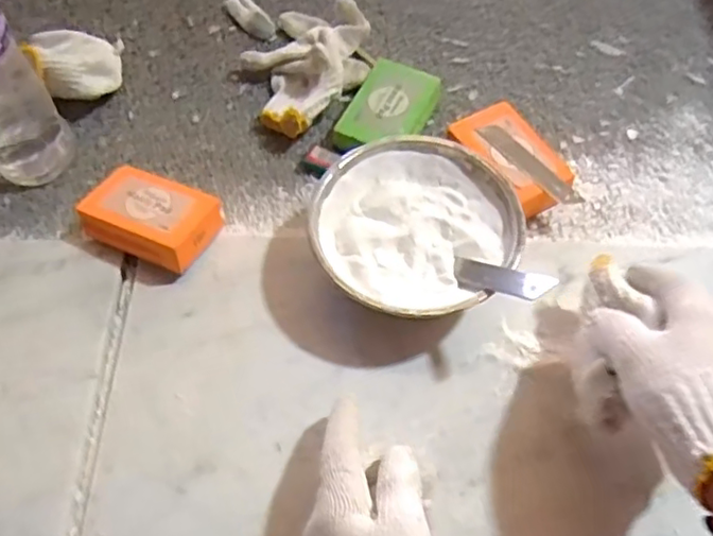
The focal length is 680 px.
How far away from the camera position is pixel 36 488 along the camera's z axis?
1.402 feet

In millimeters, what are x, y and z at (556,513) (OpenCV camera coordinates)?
(125, 153, 424)

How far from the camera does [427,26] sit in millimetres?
676

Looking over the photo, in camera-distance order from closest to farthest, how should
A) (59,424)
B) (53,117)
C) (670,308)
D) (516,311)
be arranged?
(670,308)
(59,424)
(516,311)
(53,117)

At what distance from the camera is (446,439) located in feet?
1.48

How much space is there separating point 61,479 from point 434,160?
1.124 feet

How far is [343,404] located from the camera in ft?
1.38

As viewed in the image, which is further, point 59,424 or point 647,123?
point 647,123

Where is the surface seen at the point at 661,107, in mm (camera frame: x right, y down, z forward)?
(274, -144, 622)

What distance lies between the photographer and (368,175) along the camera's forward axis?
511 mm

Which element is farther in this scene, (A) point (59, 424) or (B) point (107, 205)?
(B) point (107, 205)

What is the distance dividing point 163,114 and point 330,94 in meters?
0.16

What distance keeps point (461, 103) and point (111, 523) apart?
0.44 metres

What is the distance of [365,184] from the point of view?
507mm

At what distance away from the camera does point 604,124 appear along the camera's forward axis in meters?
0.61

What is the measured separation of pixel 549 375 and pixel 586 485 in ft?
0.25

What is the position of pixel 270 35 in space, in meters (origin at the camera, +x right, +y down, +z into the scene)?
(-0.083, -0.223, 0.655)

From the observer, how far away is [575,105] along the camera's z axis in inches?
24.45

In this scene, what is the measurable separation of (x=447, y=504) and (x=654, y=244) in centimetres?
26.6

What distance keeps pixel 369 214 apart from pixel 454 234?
63 millimetres

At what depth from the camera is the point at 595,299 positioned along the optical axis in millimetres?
451

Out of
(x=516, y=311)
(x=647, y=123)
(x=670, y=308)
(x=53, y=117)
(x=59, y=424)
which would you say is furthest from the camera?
(x=647, y=123)

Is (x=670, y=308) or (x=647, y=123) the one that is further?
(x=647, y=123)
